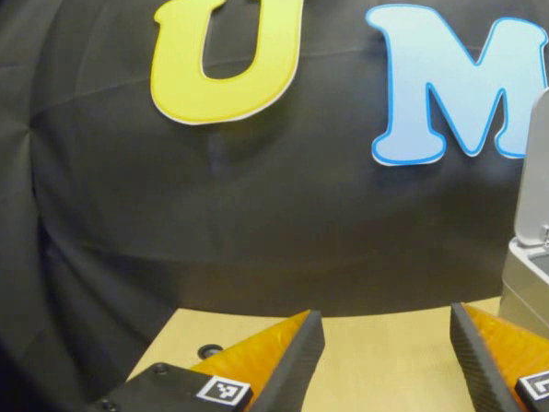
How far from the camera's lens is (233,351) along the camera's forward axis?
111 mm

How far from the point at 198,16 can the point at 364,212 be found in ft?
1.680

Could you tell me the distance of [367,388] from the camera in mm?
378

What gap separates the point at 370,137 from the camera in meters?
0.428

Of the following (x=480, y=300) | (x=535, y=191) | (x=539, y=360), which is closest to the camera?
(x=539, y=360)

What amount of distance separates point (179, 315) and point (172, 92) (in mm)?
541

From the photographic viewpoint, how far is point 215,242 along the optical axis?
0.563 metres

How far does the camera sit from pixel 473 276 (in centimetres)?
46.6

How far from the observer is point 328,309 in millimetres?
565

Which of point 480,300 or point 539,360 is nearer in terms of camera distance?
point 539,360

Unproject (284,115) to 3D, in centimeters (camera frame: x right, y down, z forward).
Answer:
(1.0, -16.2, 45.2)

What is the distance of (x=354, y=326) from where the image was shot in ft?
1.746

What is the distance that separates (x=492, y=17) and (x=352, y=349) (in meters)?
0.767

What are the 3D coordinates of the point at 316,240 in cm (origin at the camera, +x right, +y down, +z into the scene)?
(7.2, 6.8, 51.0)

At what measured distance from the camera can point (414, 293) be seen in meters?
0.508

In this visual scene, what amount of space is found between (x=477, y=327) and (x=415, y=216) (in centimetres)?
39.2

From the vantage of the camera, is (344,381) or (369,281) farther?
(369,281)

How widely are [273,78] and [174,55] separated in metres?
0.212

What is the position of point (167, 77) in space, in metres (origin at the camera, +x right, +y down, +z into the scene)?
(-0.218, -0.246, 0.468)

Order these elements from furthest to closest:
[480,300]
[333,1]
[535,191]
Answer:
[480,300] > [333,1] > [535,191]

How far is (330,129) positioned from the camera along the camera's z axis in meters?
0.441

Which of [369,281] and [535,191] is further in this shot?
[369,281]

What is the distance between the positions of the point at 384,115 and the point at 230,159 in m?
0.270
